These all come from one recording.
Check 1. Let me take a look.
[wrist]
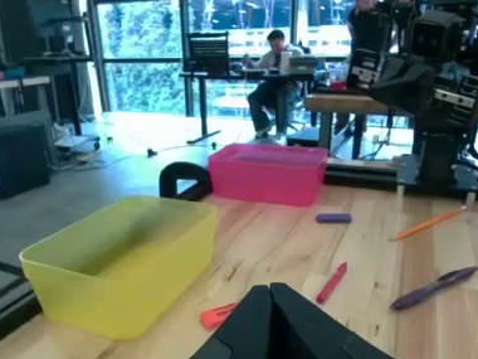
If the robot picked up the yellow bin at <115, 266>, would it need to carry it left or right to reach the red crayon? Right.
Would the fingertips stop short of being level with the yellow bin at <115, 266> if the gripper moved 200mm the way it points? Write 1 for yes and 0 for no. 1
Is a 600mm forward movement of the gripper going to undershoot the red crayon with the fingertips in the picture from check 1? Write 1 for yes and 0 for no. 0
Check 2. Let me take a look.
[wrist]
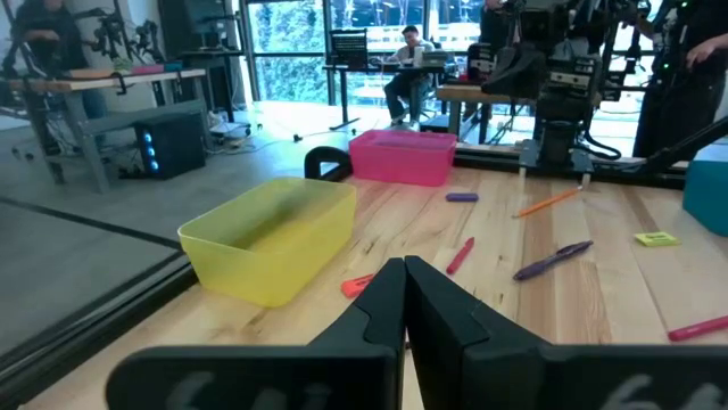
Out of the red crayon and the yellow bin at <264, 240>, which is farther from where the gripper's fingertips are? The yellow bin.
